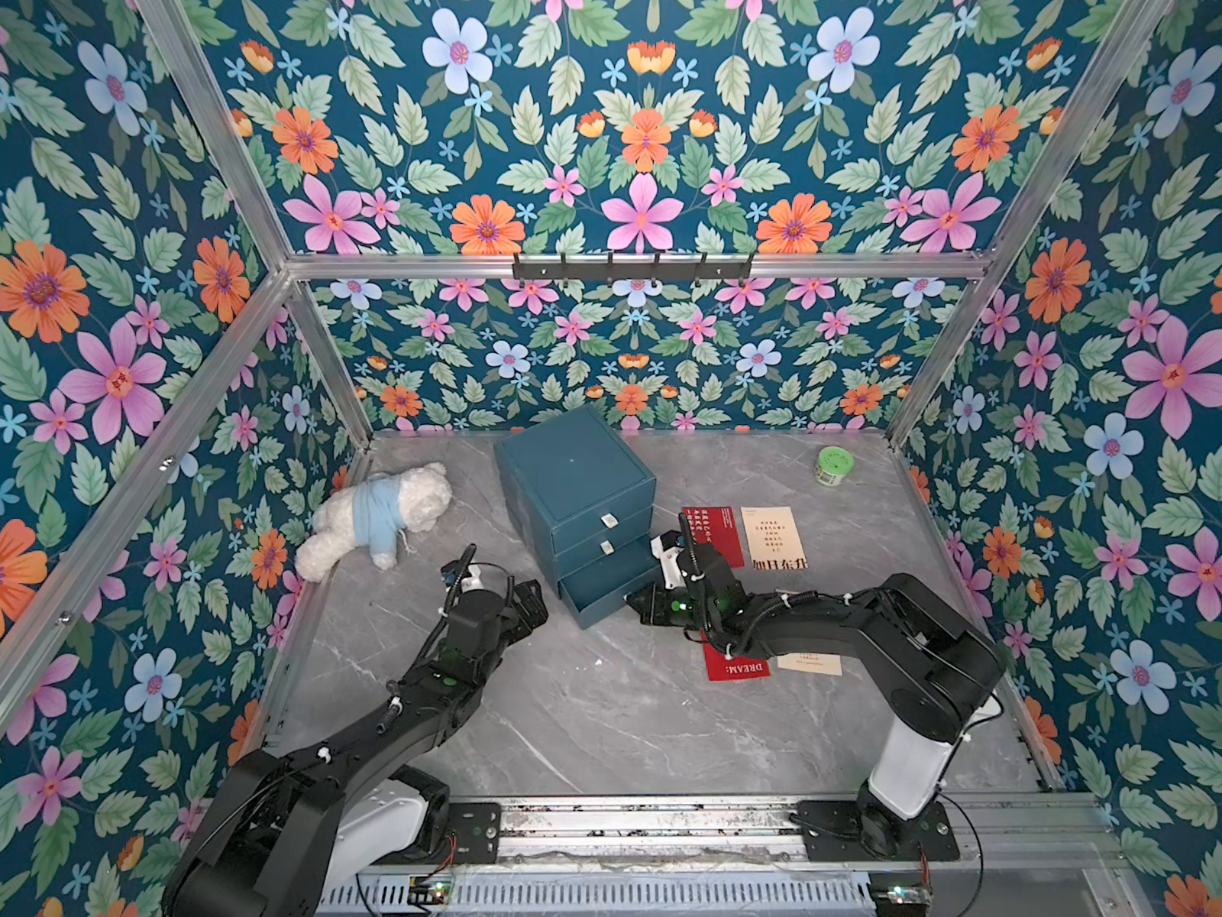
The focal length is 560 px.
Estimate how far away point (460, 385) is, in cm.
116.3
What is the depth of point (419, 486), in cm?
100.5
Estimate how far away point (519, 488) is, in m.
0.864
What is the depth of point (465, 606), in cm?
67.9
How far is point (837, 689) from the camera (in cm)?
87.5
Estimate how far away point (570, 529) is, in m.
0.809
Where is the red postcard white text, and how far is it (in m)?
(715, 526), 1.073 m
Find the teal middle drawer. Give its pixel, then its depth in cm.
(601, 555), 92.2 cm
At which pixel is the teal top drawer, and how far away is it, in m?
(638, 520), 0.902 m
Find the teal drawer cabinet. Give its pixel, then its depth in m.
(588, 498), 0.831 m
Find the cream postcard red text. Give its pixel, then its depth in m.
(773, 536), 1.060 m
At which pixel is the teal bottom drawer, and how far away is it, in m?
(597, 597), 0.899 m
